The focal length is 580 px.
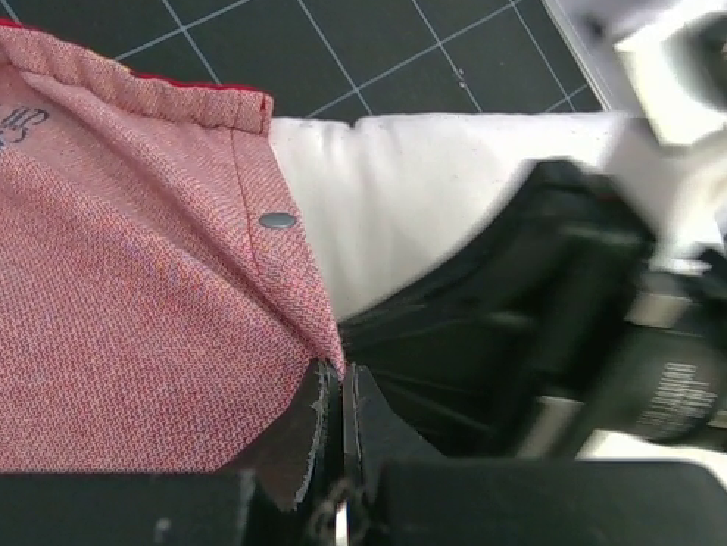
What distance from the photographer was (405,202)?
0.880 ft

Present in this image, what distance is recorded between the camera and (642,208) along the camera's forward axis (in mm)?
167

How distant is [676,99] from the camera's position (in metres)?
0.148

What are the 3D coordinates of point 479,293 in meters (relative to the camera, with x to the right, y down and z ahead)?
(0.036, 0.007, 0.182)

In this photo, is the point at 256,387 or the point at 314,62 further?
the point at 314,62

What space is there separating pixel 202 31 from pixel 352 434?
45.7 centimetres

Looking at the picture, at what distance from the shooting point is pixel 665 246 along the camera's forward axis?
0.160m

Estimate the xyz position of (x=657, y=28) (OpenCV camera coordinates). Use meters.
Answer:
(0.071, -0.059, 0.143)

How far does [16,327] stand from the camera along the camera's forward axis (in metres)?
0.177

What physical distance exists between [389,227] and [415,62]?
0.330 m

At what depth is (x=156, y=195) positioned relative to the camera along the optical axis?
212 mm

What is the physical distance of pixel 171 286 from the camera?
0.185m

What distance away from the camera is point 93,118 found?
9.25 inches

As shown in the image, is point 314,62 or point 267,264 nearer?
point 267,264

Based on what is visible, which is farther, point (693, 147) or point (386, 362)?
point (386, 362)

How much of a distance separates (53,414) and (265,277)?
75 mm

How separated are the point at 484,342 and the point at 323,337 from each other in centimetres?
5.2

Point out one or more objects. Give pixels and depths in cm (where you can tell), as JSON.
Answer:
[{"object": "pillow", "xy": [398, 184], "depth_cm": 27.1}, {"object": "snap button", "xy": [277, 220]}]
